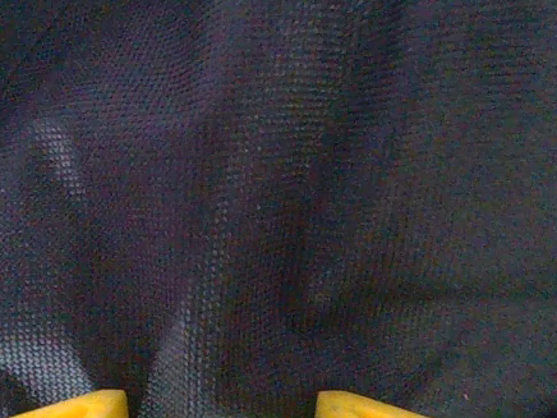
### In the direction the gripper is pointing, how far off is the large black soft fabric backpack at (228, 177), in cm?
around 1.2cm

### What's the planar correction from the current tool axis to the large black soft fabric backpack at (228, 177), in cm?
0.1cm to the right and 3.7cm up

